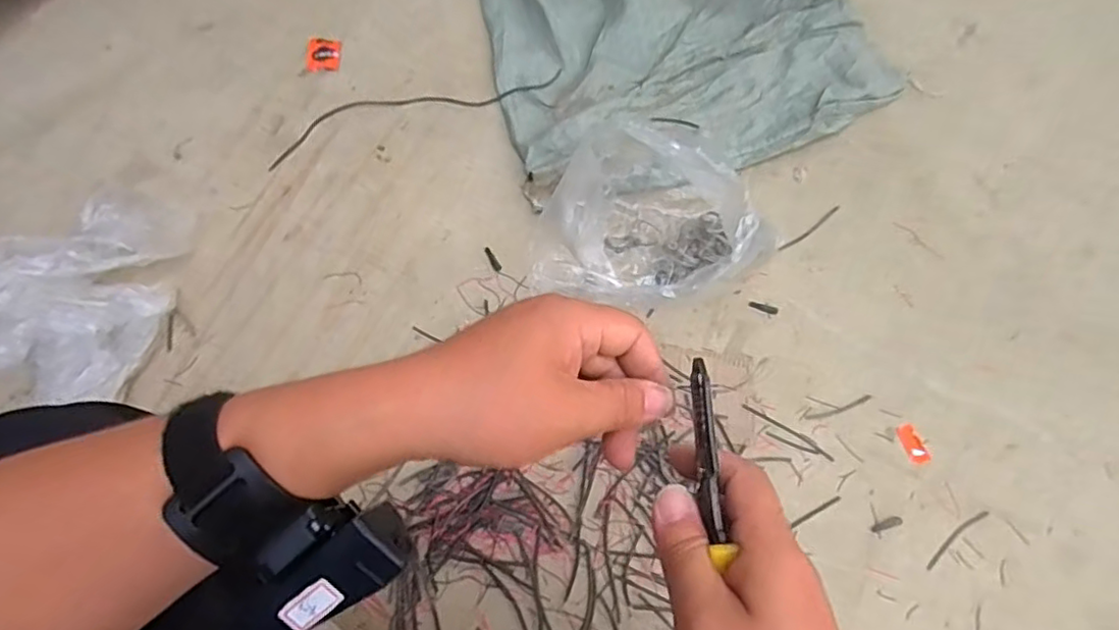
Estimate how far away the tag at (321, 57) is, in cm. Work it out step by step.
Edges: (305, 55), (341, 55)
Physical span ≈ 5.5 cm
Apparent span = 341 - 305 = 36 px
Focal length ≈ 630 px
Depth = focal length · physical span / apparent span = 630 · 5.5 / 36 = 96.2 cm
